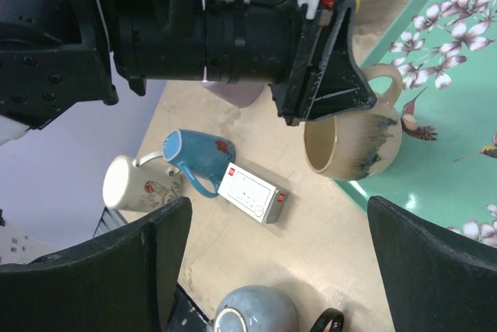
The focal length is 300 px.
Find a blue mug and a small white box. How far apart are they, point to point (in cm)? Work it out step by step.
Blue mug: pixel (200, 152), depth ≈ 48.3 cm
Small white box: pixel (259, 197), depth ≈ 43.6 cm
Difference in the image plane ≈ 11.9 cm
Depth difference = 48.3 − 43.6 = 4.7 cm
Distance = √(difference in the image plane² + depth difference²) = √(11.9² + 4.7²) = 12.8 cm
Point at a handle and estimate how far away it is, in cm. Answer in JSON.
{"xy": [379, 70], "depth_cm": 26.6}
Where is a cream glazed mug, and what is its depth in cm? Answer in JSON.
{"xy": [353, 140], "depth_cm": 28.3}
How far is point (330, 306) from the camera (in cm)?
37.5
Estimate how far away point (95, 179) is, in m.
0.735
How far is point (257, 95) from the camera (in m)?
0.529
